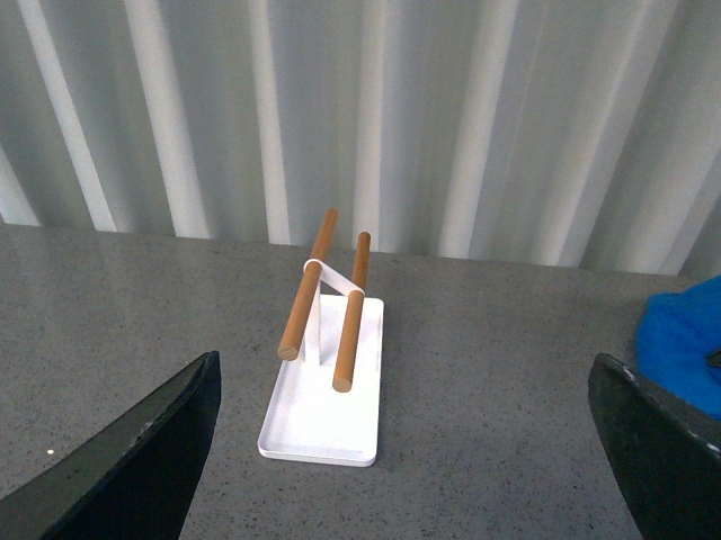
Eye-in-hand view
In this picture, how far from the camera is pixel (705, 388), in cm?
About 43 centimetres
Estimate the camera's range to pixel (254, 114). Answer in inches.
About 25 inches
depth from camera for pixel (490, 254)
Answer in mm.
About 742 millimetres
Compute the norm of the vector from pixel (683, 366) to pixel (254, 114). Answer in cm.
About 61 centimetres
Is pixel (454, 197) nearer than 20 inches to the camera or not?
No
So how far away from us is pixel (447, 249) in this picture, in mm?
About 725 millimetres
